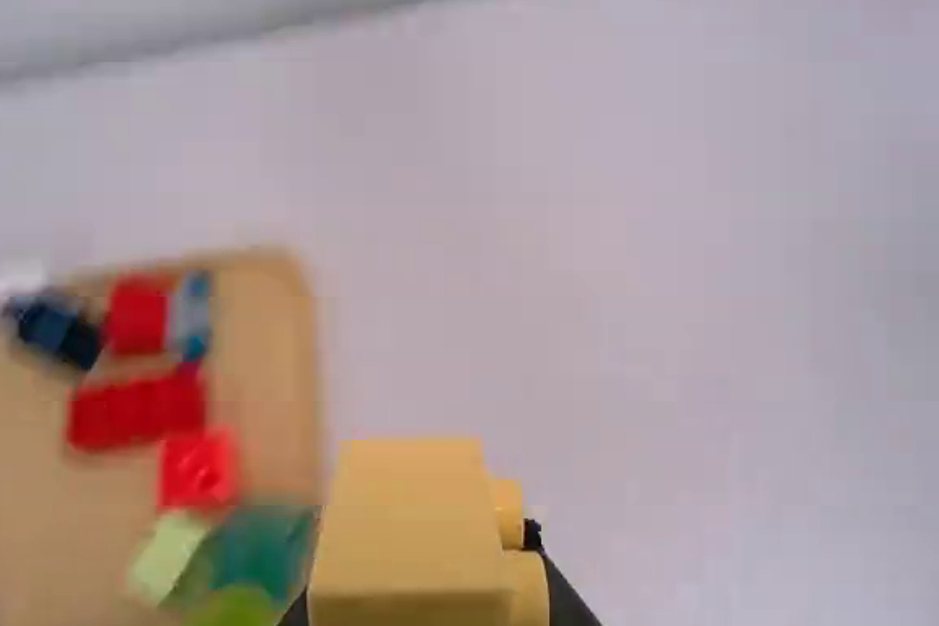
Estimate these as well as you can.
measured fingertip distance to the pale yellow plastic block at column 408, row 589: 1.5 in
